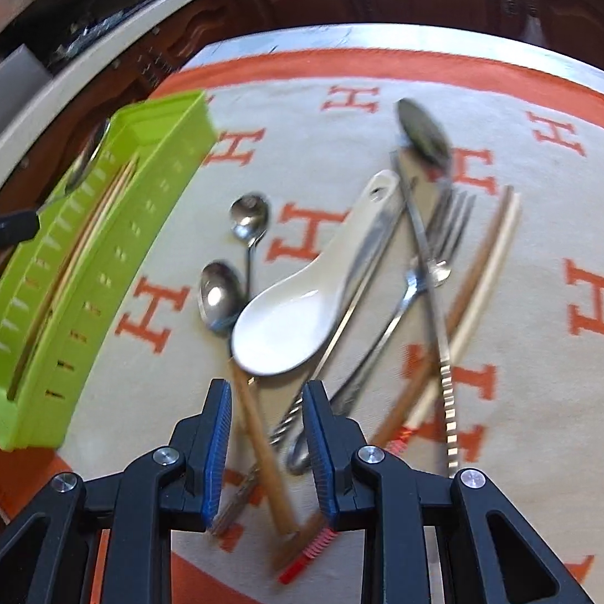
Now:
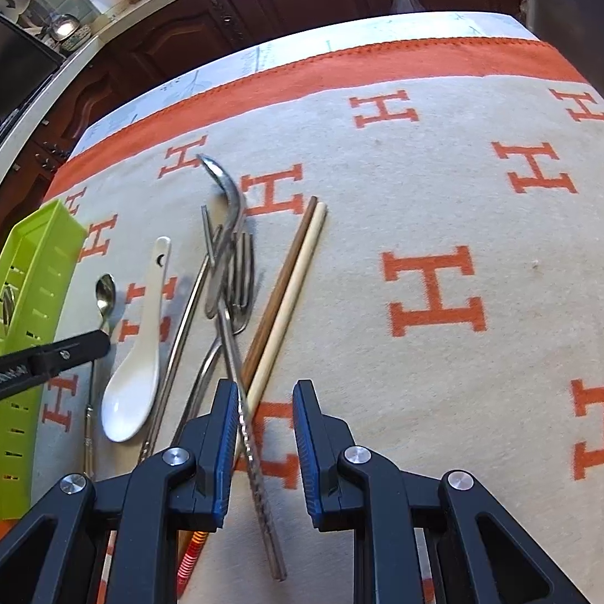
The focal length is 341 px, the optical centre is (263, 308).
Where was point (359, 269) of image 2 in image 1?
[547, 266]
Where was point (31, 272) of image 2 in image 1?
[154, 158]
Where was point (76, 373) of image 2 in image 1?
[185, 285]
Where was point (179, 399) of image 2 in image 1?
[358, 344]
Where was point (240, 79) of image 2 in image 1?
[408, 50]
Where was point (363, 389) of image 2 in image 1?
[546, 374]
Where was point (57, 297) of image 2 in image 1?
[172, 194]
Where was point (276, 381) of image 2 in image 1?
[471, 346]
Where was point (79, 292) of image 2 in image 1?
[203, 195]
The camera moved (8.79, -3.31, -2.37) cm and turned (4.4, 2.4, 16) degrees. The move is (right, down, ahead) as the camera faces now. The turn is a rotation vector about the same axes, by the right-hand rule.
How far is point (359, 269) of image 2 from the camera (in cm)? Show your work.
Same point in image 1: (547, 266)
Lens distortion: too large to triangulate
Depth: about 16.8 cm
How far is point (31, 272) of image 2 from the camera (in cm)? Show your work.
Same point in image 1: (154, 158)
Lens distortion: too large to triangulate
Depth: about 23.6 cm
